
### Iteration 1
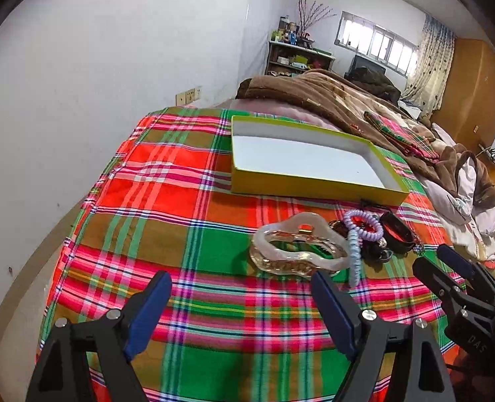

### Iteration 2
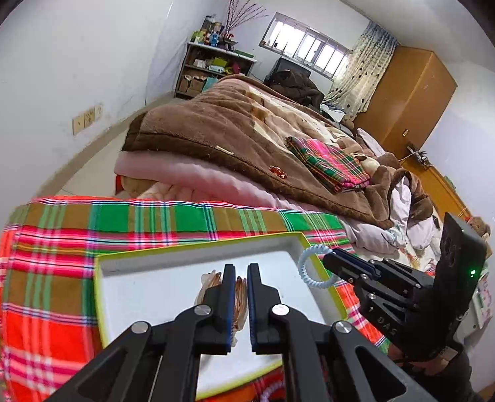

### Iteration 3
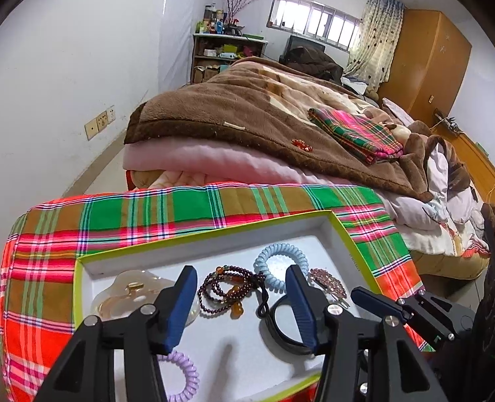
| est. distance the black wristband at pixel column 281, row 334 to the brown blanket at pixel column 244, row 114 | 0.402 metres. |
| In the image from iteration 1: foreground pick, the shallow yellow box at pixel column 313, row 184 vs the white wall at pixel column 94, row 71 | The shallow yellow box. |
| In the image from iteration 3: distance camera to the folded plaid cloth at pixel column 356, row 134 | 0.565 metres. |
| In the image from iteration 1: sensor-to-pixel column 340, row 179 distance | 0.286 metres. |
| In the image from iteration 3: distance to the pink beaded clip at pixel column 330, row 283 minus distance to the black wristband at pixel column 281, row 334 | 0.055 metres. |
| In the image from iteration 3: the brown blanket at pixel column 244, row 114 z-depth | 0.413 metres. |
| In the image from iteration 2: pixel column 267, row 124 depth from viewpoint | 0.778 metres. |
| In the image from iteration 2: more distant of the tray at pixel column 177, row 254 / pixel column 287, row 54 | Pixel column 287, row 54. |
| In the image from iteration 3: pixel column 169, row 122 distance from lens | 0.339 metres. |
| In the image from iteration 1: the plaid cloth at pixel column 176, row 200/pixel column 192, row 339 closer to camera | Pixel column 192, row 339. |
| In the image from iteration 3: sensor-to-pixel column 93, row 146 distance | 0.812 metres. |
